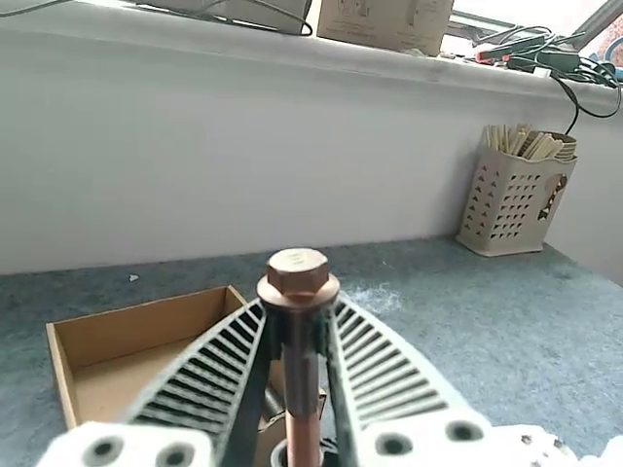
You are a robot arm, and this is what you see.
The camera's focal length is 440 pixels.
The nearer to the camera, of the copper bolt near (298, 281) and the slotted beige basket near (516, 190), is the copper bolt.
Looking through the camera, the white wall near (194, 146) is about 0.48 m away.
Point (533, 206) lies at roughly 0.67 m from the camera.
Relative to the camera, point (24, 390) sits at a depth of 0.33 m.
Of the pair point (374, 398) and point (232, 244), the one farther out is point (232, 244).
